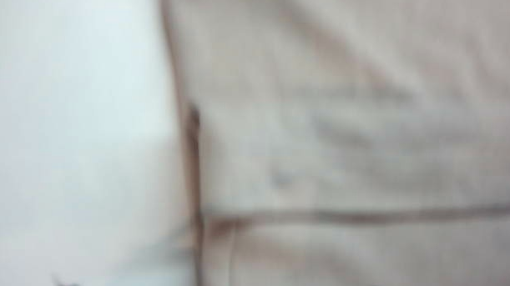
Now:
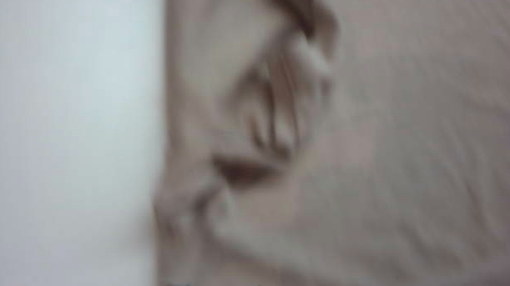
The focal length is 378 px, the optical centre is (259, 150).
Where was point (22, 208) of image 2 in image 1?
out of view
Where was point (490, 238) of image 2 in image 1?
out of view
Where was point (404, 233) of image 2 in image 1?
[468, 43]
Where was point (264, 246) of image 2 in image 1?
out of view
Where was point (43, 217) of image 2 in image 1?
out of view
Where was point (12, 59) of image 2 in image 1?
out of view
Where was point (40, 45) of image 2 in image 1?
out of view
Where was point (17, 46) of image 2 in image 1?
out of view
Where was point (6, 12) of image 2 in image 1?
out of view
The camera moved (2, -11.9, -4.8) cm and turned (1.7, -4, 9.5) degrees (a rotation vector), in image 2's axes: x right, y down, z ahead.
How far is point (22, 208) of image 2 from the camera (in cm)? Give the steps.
Same point in image 1: out of view, so can't triangulate
Depth ≈ 18.7 cm
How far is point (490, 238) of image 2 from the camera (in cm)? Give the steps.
Same point in image 1: out of view, so can't triangulate
Depth ≈ 25.2 cm
